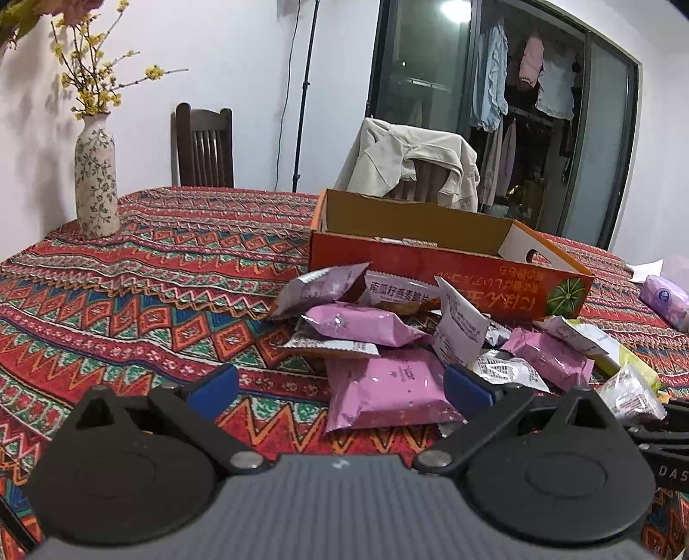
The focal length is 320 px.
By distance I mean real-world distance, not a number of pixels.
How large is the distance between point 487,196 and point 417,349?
3.347 m

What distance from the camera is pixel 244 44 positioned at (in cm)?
104.6

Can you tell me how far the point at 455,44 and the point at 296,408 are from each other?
242.2cm

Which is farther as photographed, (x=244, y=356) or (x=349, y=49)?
(x=349, y=49)

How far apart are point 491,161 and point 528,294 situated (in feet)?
10.478

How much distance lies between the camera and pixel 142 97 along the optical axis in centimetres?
56.3

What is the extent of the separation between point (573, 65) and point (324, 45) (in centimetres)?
260.7

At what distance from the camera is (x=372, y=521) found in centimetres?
4.3

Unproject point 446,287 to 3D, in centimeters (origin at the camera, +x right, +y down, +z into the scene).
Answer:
(7.8, 0.0, 23.3)

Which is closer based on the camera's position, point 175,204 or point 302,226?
point 302,226

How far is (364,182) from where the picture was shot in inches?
47.85

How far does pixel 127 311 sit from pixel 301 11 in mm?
1978

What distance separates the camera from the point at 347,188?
1.244 m

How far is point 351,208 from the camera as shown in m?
0.489

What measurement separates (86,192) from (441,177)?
122.9 cm

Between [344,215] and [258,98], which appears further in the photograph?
[258,98]

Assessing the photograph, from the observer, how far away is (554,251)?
379 mm

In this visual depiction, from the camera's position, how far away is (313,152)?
181.6 centimetres

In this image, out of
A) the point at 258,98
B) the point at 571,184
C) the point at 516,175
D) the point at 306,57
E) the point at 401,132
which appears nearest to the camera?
the point at 401,132

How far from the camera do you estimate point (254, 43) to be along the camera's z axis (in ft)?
3.729

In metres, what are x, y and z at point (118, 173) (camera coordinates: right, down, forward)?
(-0.498, -0.253, 0.561)

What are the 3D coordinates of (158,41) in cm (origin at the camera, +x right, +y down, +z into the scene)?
(-46.1, -61.8, 53.0)

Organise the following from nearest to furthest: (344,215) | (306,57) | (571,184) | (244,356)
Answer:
(244,356) < (344,215) < (306,57) < (571,184)
